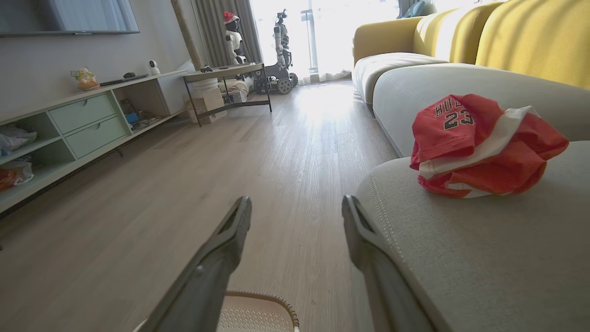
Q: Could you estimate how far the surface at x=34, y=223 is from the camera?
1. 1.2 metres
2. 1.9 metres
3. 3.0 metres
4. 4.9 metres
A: 1. 1.2 metres
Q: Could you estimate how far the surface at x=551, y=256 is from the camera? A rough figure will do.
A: 0.2 metres
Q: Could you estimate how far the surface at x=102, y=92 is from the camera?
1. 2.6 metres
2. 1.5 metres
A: 2. 1.5 metres
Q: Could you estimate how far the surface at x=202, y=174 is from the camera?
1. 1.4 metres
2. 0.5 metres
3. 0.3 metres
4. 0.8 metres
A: 1. 1.4 metres
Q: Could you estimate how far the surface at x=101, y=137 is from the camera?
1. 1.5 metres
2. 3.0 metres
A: 1. 1.5 metres
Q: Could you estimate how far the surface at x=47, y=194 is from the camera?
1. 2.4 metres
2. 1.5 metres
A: 2. 1.5 metres
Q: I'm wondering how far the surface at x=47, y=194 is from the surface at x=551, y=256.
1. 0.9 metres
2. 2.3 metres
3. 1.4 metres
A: 2. 2.3 metres
